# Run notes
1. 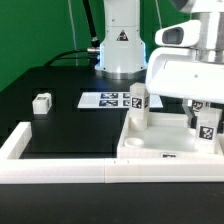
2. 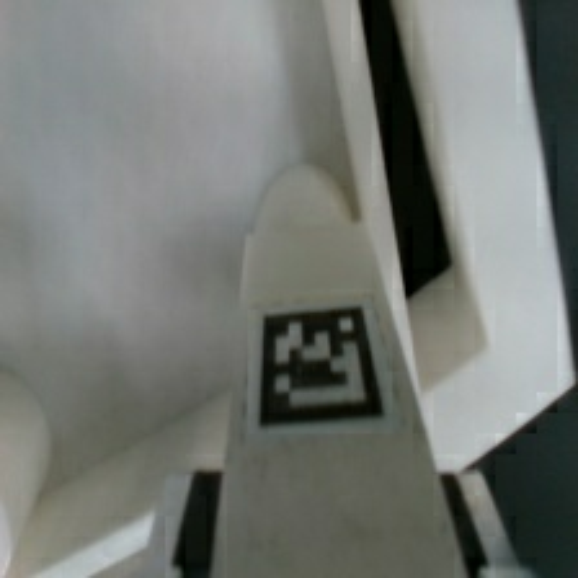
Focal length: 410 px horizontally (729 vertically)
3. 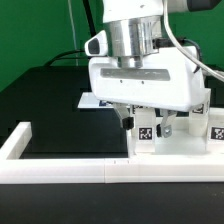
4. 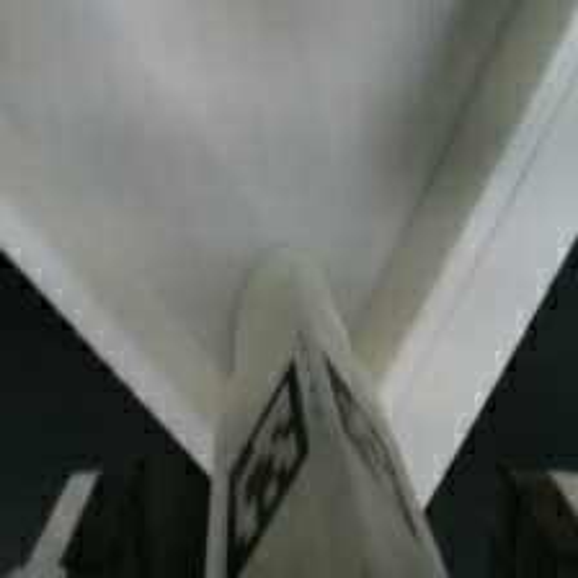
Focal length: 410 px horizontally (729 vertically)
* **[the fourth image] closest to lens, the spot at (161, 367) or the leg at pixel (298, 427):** The leg at pixel (298, 427).
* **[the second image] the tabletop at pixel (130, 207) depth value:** 127 mm.
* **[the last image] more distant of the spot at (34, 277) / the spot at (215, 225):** The spot at (215, 225).
